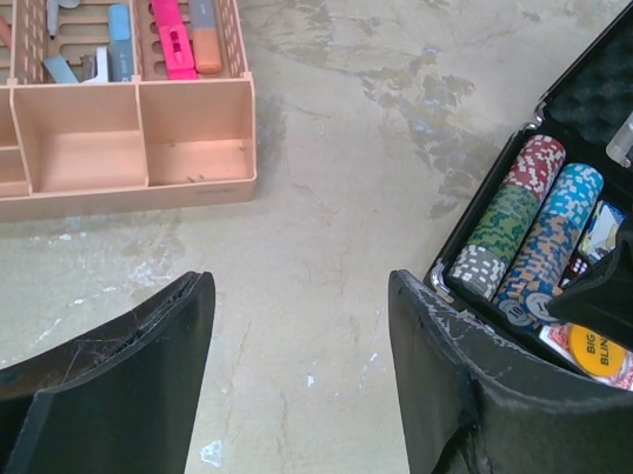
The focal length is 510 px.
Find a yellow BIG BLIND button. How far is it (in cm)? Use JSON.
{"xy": [598, 353], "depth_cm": 40.6}
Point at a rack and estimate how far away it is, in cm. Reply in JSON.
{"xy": [22, 147], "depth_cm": 34.6}
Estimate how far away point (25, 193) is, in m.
0.38
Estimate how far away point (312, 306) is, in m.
0.41
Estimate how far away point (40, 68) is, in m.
0.42
